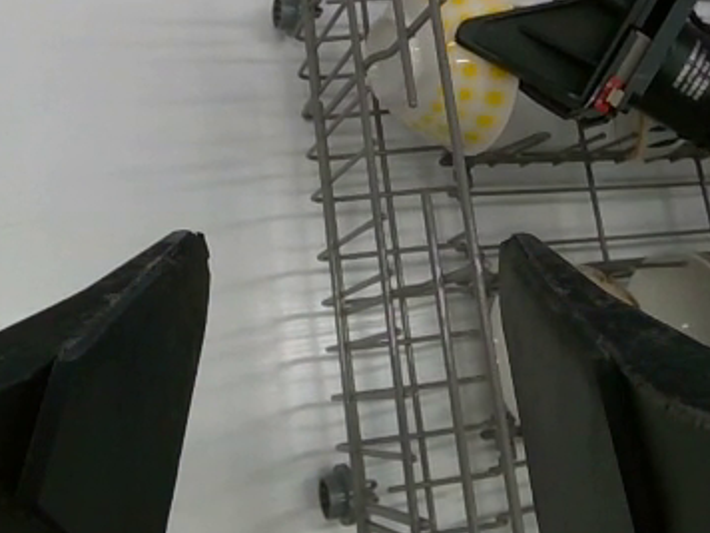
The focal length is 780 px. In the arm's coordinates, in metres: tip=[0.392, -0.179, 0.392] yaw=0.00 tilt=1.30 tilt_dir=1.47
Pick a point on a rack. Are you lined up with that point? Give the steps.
Rack: pixel (431, 488)
Spot straight below the gripper: (166, 406)
Gap right in the image ≈ 0.169 m
Gap up in the image ≈ -0.048 m
Image right, in the arm's axes = (cos(yaw), sin(yaw)) = (cos(0.00), sin(0.00)) = (1.000, 0.000)
Image up, in the arm's axes = (-sin(yaw), cos(yaw)) = (0.000, 1.000)
Move = gap right × image right + gap up × image up = 0.169 × (1.000, 0.000) + (-0.048) × (0.000, 1.000) = (0.169, -0.048) m
New position = tip + move = (0.392, -0.179) + (0.169, -0.048) = (0.561, -0.227) m
Distance to move = √(0.169² + (-0.048)²) = 0.176 m
Lined up (within 0.02 m)? 0.176 ≥ 0.02, so no
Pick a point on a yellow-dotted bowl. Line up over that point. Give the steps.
Yellow-dotted bowl: pixel (485, 88)
Spot straight below the gripper: (166, 406)
Gap right in the image ≈ 0.144 m
Gap up in the image ≈ 0.162 m
Image right, in the arm's axes = (cos(yaw), sin(yaw)) = (cos(0.00), sin(0.00)) = (1.000, 0.000)
Image up, in the arm's axes = (-sin(yaw), cos(yaw)) = (0.000, 1.000)
Move = gap right × image right + gap up × image up = 0.144 × (1.000, 0.000) + 0.162 × (0.000, 1.000) = (0.144, 0.162) m
New position = tip + move = (0.392, -0.179) + (0.144, 0.162) = (0.536, -0.017) m
Distance to move = √(0.144² + 0.162²) = 0.217 m
Lined up before moving (within 0.02 m)? 0.217 ≥ 0.02, so no
